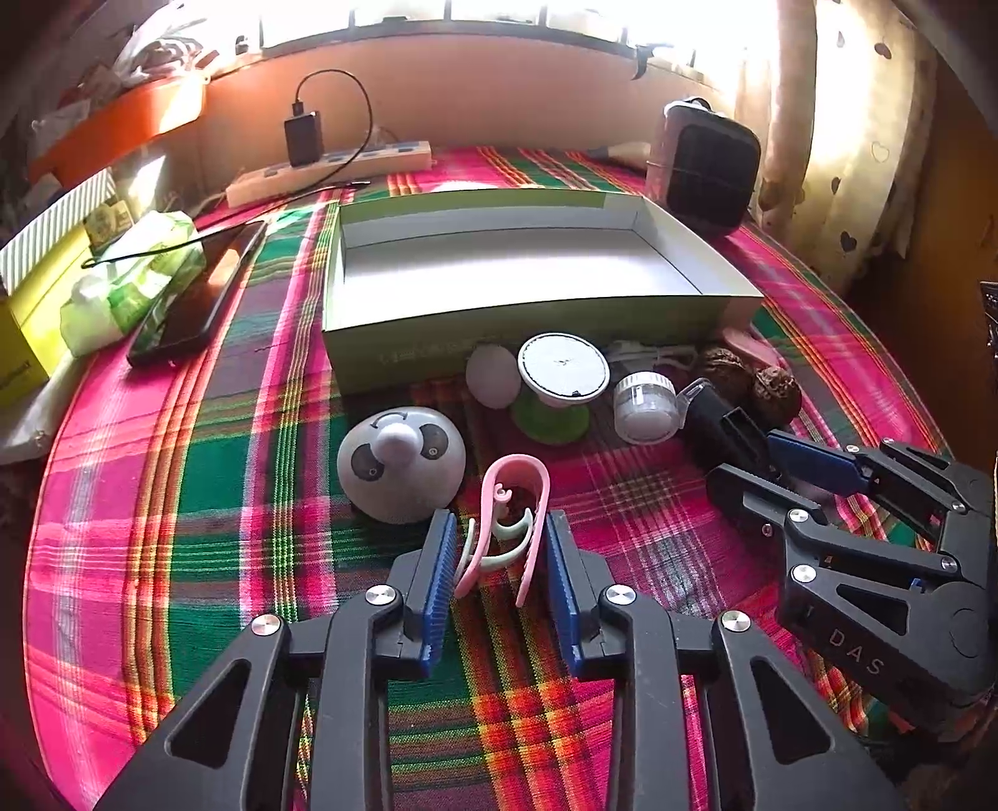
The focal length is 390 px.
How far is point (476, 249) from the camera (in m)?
0.239
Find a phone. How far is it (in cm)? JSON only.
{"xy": [194, 294], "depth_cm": 19.6}
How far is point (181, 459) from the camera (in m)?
0.131
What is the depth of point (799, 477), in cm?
13.3
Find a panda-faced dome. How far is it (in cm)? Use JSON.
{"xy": [400, 462], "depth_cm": 12.1}
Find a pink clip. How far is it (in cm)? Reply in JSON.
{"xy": [518, 500], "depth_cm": 13.1}
